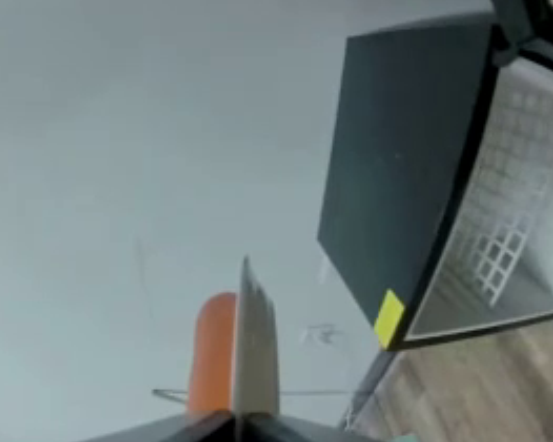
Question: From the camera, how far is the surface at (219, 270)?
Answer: 0.782m

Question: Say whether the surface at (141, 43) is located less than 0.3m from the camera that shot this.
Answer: No

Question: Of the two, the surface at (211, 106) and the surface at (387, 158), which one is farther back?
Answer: The surface at (211, 106)

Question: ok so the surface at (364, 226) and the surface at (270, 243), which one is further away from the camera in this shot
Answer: The surface at (270, 243)

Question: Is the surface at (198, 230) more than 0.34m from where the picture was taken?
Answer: Yes

